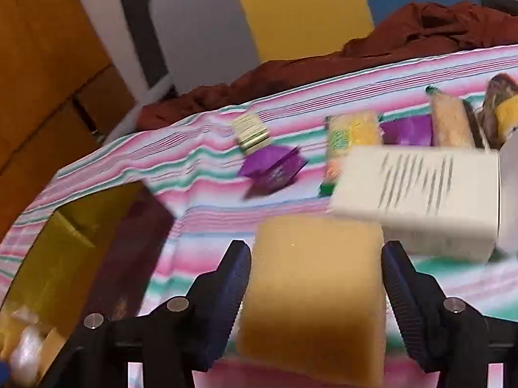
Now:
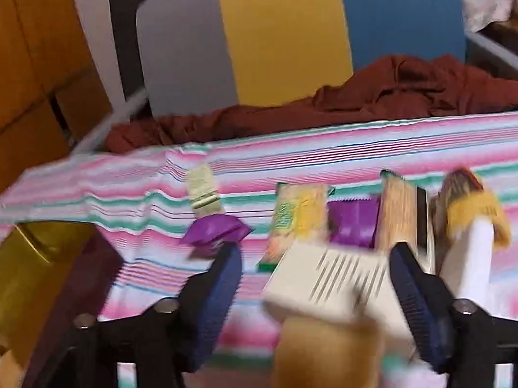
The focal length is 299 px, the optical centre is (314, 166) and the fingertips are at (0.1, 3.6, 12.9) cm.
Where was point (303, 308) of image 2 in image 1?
[374, 215]
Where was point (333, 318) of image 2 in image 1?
[406, 222]
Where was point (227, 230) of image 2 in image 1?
[285, 155]
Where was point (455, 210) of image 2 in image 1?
[503, 110]
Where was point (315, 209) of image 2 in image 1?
[368, 130]
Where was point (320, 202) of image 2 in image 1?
[373, 125]
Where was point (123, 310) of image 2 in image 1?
[178, 263]
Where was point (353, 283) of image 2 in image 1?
[422, 183]
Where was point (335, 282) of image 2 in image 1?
[402, 186]
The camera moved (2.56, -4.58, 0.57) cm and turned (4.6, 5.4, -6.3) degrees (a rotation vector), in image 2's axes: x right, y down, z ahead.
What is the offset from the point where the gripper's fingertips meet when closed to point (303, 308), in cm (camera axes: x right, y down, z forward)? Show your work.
In image 1: (374, 215)
Lens distortion: too large to triangulate
Estimated depth ~ 16.0 cm
Right of the camera ~ -0.6 cm
Down from the camera ~ 8.2 cm
From the fingertips = (right, down, depth) - fingertips = (-0.6, 8.2, 16.0) - (0.1, 3.6, 12.9) = (-0.7, 4.6, 3.1) cm
Is that point where the fingertips would close? no
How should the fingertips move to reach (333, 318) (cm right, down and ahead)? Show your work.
In image 1: (406, 222)
Lens distortion: too large to triangulate
Estimated depth ~ 15.1 cm
Right of the camera ~ 1.1 cm
Down from the camera ~ 8.5 cm
From the fingertips = (right, down, depth) - fingertips = (1.1, 8.5, 15.1) - (0.1, 3.6, 12.9) = (1.0, 4.9, 2.2) cm
Is that point where the fingertips would close? no
